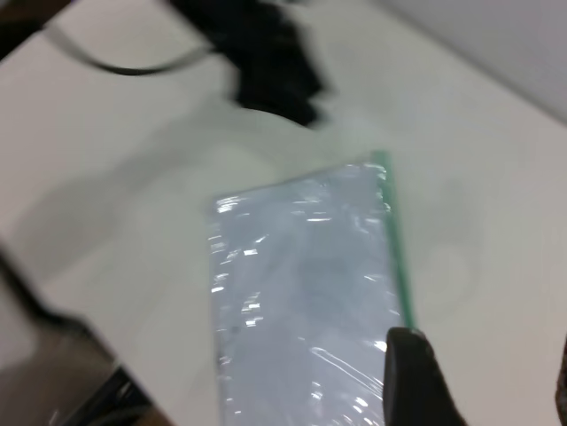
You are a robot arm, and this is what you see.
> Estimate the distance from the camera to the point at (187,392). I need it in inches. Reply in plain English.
It's roughly 24.8 inches from the lens.
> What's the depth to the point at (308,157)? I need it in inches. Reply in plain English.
About 27.7 inches from the camera.
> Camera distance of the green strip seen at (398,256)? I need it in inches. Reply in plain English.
About 25.0 inches.
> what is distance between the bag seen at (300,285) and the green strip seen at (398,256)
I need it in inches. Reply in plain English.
Roughly 4.7 inches.
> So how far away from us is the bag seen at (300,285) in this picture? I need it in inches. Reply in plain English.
Approximately 25.4 inches.
